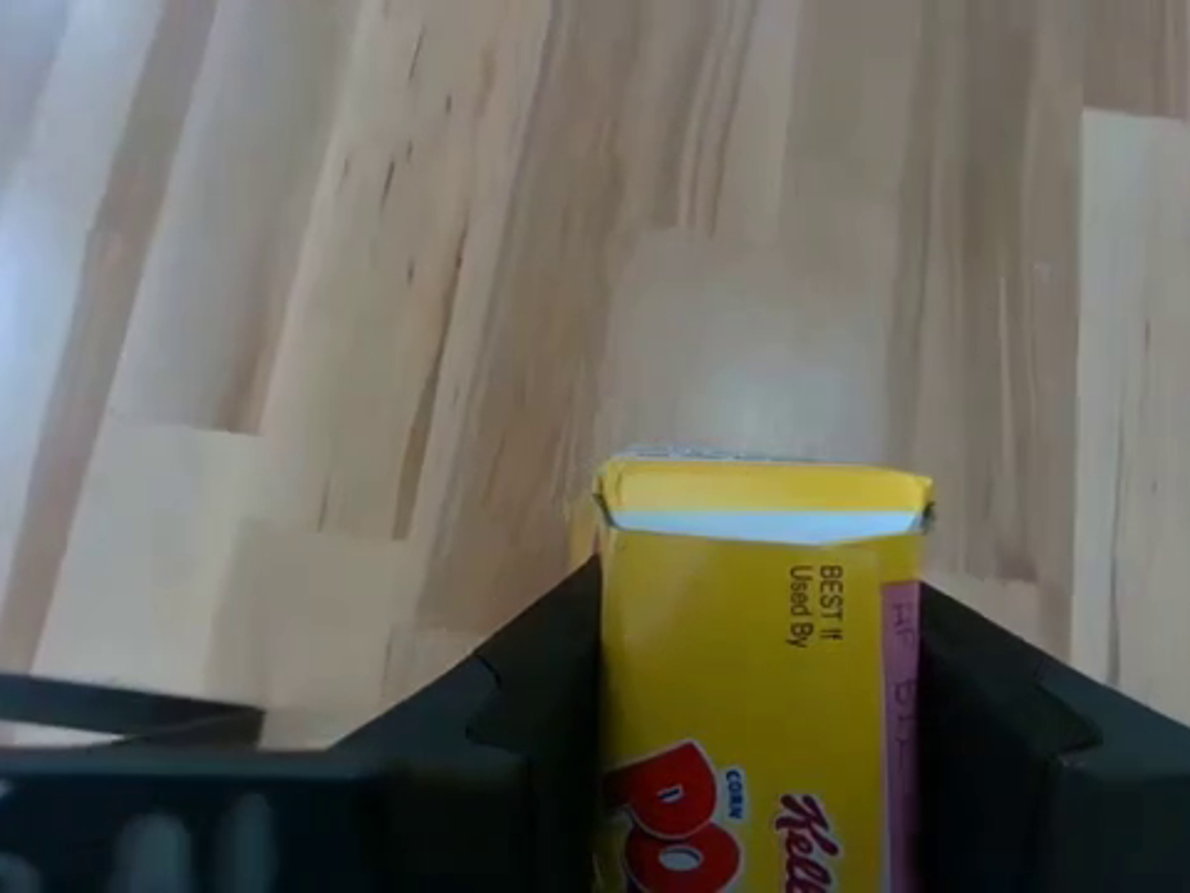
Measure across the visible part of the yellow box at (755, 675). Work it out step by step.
Real span: about 2.9 cm
Endpoints: (604, 671), (913, 681)
Span in the image = sqrt((913 - 604)^2 + (681 - 671)^2) = 309 px
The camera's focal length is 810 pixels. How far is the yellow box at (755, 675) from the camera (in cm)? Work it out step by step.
Depth = focal length * real span / span in the image = 810 * 2.9 / 309 = 7.6 cm
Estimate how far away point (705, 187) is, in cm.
23.7
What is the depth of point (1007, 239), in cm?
23.4
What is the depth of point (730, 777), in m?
0.071
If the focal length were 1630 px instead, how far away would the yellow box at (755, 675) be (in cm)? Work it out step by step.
Depth = focal length * real span / span in the image = 1630 * 2.9 / 309 = 15.3 cm
